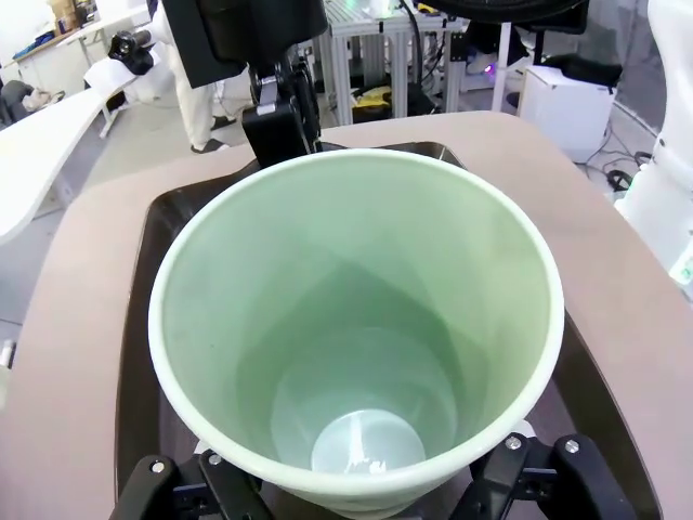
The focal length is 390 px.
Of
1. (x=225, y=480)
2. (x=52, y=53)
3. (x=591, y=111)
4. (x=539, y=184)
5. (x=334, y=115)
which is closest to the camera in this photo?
(x=225, y=480)

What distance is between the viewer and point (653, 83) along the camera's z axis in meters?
2.15

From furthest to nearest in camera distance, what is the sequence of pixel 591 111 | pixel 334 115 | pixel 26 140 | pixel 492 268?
pixel 334 115
pixel 591 111
pixel 26 140
pixel 492 268

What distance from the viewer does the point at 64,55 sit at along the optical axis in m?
2.51

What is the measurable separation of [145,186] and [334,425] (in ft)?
1.16

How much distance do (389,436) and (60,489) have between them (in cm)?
22.3

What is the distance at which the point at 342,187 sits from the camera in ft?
0.41

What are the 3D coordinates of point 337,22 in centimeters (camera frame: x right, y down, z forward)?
(-3.2, -106.8, 149.5)

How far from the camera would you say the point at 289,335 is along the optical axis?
0.15 m

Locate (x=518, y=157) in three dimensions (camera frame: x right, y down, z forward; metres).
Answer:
(0.192, -0.121, 0.397)

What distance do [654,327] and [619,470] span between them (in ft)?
0.44

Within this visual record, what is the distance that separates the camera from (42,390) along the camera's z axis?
23.1 cm

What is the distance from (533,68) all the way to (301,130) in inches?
76.85

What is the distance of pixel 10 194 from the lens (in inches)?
18.74

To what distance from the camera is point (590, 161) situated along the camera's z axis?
75.55 inches

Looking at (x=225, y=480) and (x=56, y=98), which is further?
(x=56, y=98)

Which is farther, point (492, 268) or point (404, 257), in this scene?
point (404, 257)

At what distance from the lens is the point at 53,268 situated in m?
0.32

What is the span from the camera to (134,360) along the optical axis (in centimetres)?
22.7

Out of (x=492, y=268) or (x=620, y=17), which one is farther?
(x=620, y=17)

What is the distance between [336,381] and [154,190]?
1.093 ft

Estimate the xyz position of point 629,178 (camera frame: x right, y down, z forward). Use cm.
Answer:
(164.9, -51.0, 181.5)

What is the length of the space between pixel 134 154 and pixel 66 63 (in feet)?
5.17
